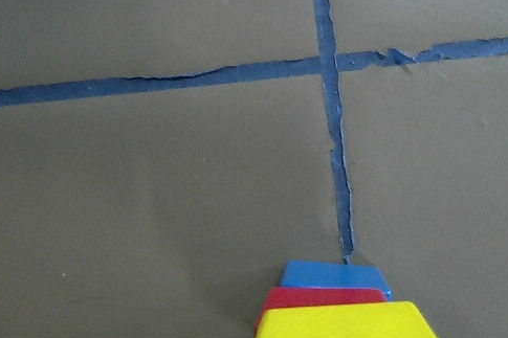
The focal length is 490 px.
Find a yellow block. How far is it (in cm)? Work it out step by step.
Pixel: (377, 333)
Endpoints: (258, 333), (434, 333)
Size in pixels = 434 - 258 = 176 px
True size ~ 5.3 cm
Distance = focal length * true size / size in pixels = 490 * 5.3 / 176 = 14.8 cm
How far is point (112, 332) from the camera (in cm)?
26.2
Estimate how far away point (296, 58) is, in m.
0.28
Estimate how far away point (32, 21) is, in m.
0.28
